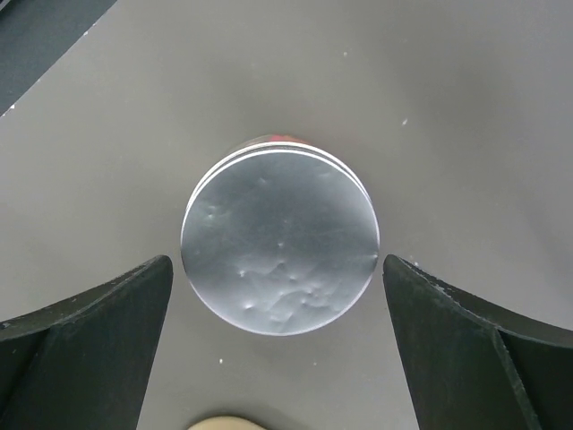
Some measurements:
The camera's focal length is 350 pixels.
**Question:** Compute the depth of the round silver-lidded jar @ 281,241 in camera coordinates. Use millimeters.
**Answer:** 147 millimeters

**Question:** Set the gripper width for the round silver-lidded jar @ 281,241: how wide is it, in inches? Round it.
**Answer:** 3 inches

